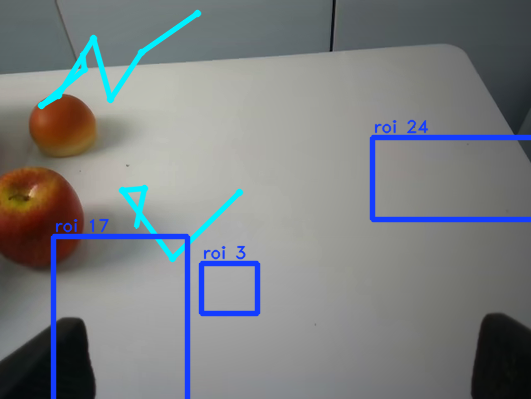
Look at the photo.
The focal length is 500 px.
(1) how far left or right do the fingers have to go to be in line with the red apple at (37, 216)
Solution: Best guess: 186 mm to the left.
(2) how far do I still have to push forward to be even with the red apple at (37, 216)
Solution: I'd say 274 mm.
